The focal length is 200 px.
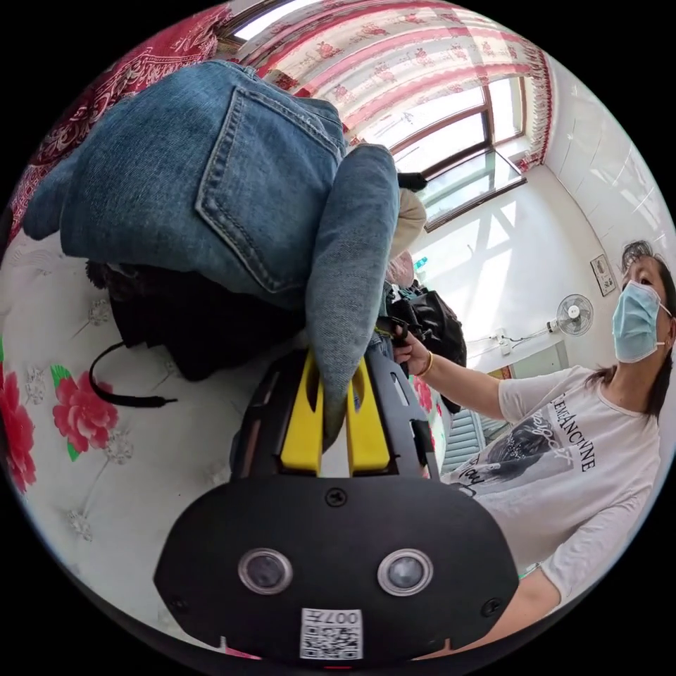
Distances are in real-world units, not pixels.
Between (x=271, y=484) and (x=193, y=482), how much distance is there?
19.7cm

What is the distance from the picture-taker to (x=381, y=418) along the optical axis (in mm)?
76

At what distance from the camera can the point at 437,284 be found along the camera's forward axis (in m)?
2.350

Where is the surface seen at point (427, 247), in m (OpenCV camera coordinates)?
(1.184, -1.303, 2.356)

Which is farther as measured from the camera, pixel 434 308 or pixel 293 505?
pixel 434 308

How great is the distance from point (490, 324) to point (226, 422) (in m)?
2.722

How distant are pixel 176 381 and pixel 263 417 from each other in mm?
189

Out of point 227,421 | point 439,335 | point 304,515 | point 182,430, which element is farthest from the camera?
point 439,335

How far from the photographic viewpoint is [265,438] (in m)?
0.066

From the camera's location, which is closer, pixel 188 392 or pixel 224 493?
pixel 224 493

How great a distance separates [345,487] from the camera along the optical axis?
0.049 m

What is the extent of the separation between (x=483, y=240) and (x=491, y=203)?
591mm

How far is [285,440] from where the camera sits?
67 mm

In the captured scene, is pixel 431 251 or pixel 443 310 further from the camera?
pixel 431 251

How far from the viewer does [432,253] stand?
2329mm

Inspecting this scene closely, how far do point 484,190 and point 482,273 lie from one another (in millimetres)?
1192

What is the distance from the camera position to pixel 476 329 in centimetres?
213.4

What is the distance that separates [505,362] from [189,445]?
284.9 cm

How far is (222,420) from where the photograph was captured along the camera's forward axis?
20.2 centimetres

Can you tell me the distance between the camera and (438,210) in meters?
2.146

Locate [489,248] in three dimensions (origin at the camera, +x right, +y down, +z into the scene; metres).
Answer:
(1.883, -1.197, 1.891)

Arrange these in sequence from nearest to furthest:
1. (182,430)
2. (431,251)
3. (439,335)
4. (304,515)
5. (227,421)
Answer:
(304,515) < (182,430) < (227,421) < (439,335) < (431,251)

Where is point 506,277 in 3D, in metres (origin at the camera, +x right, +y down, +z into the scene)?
(2.037, -0.803, 1.824)
